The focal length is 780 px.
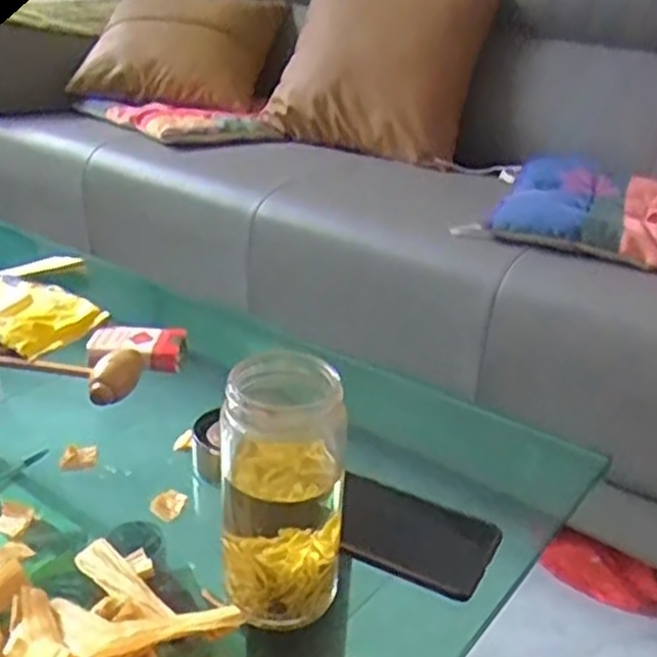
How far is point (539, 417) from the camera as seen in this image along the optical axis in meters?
1.001

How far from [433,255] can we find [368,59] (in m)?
0.481

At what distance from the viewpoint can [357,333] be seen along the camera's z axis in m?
1.144

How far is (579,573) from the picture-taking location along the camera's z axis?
1133 millimetres

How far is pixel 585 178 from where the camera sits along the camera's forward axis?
1143 mm

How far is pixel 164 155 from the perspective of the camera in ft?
4.263

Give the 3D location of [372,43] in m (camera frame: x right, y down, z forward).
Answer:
(0.074, -0.479, 1.333)

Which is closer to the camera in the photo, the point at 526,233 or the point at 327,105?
the point at 526,233

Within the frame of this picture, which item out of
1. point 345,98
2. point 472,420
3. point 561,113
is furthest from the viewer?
point 345,98

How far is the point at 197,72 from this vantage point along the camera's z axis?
1436 mm

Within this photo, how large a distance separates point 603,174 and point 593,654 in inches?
26.02

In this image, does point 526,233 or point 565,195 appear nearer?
point 526,233

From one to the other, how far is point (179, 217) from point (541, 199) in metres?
0.554

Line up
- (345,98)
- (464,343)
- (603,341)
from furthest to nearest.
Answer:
(345,98)
(464,343)
(603,341)

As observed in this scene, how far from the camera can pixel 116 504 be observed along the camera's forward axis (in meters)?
1.002

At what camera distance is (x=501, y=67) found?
1.310 meters

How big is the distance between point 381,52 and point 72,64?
0.643 m

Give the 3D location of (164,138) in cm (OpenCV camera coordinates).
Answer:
(-27.4, -31.8, 131.9)

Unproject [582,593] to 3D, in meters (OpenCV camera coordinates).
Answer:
(0.367, 0.383, 1.128)

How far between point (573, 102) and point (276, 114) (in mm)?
517

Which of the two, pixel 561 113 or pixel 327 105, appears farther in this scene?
pixel 327 105

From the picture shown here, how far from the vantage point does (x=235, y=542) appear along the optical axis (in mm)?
443

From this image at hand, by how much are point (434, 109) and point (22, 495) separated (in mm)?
853
